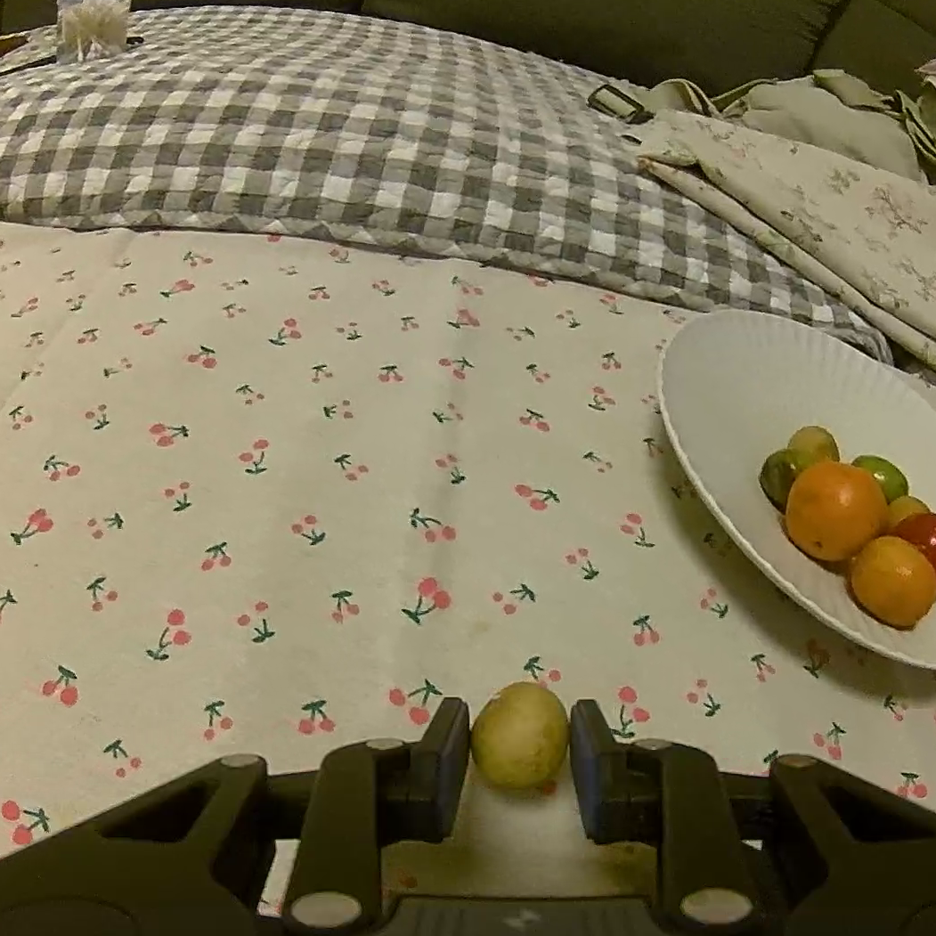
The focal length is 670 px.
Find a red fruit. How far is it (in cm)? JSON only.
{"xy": [933, 540], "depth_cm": 24.0}
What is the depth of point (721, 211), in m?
0.379
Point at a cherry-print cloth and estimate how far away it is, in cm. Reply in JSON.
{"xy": [217, 458], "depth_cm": 23.3}
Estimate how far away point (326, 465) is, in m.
0.243
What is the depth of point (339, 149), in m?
0.319
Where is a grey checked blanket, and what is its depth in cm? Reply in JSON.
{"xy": [306, 139], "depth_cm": 31.5}
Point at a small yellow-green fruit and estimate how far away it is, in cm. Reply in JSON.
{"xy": [519, 735], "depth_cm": 14.8}
